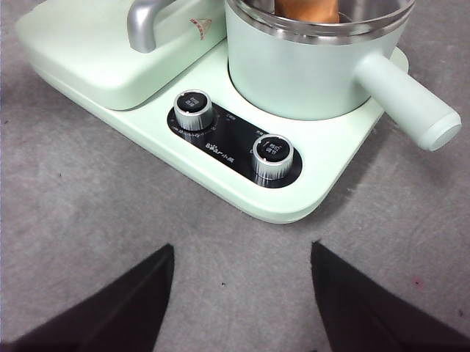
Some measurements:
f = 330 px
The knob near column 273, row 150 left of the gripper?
nope

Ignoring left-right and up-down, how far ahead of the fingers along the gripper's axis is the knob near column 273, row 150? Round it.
Something like 15 centimetres.

